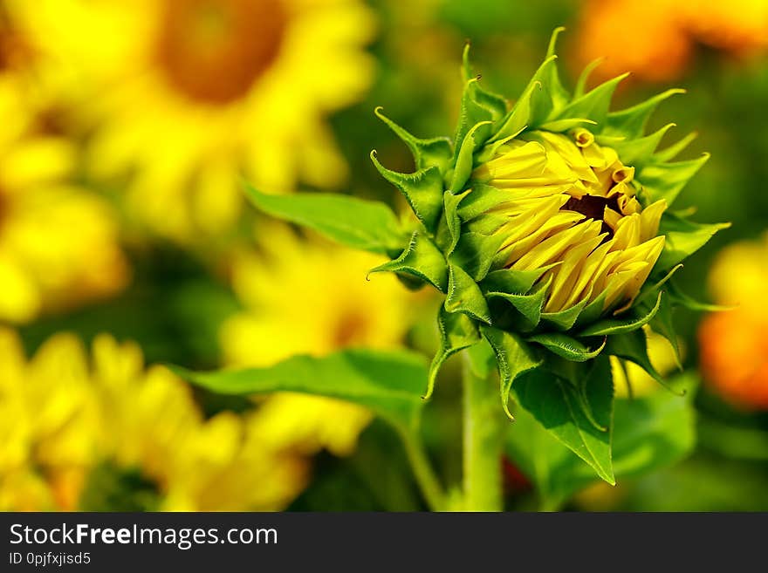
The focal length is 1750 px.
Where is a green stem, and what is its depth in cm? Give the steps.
Location: (482, 433)
Endpoints: (478, 344), (485, 510)
Apparent span = √((485 − 478)² + (510 − 344)²) = 166 px
Physical span ≈ 3.8 cm
Distance from the camera = focal length × physical span / apparent span = 1750 × 3.8 / 166 = 40.1 cm
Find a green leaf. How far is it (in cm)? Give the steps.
Location: (334, 380)
Endpoints: (172, 368), (423, 384)
Apparent span = √((423 − 172)² + (384 − 368)²) = 252 px
Physical span ≈ 6.0 cm
Distance from the camera = focal length × physical span / apparent span = 1750 × 6.0 / 252 = 41.7 cm
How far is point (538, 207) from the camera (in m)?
0.360
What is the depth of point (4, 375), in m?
0.480
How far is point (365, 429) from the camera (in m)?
0.567
